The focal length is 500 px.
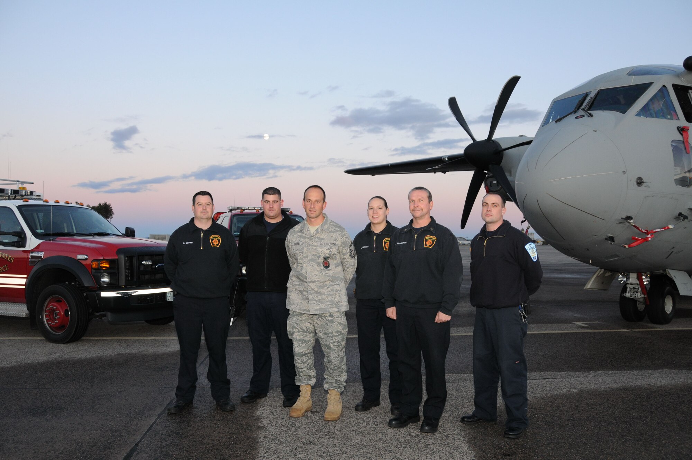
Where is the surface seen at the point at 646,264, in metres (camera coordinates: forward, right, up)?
(7.47, 4.46, -0.51)

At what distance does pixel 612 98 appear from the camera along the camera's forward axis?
7.68 m

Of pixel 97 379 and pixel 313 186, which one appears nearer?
pixel 313 186

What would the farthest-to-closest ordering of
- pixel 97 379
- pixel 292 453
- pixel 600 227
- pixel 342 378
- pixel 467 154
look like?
pixel 467 154
pixel 600 227
pixel 97 379
pixel 342 378
pixel 292 453

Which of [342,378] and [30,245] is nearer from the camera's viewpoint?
[342,378]

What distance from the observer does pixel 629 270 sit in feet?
25.2

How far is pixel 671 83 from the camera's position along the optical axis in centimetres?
769

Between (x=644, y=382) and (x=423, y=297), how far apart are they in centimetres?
288

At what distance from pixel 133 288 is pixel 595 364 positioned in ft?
20.8

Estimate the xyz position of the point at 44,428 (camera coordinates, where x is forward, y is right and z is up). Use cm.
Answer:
(409, -244, -161)

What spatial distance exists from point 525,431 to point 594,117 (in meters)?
5.06

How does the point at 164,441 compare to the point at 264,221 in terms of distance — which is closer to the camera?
the point at 164,441

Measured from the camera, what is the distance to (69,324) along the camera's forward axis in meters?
7.23

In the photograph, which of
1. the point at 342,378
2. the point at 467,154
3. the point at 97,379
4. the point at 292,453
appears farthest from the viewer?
the point at 467,154

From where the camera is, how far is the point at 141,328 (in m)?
8.76

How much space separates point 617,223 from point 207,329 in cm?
536

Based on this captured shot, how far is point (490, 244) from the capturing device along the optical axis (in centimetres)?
421

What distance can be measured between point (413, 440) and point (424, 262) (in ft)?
4.53

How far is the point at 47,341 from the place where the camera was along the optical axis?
24.3 feet

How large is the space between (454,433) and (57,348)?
5.73m

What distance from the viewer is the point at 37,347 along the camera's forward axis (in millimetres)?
7090

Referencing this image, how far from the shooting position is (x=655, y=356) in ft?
20.9

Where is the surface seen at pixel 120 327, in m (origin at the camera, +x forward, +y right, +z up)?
(8.84, -3.95, -1.72)
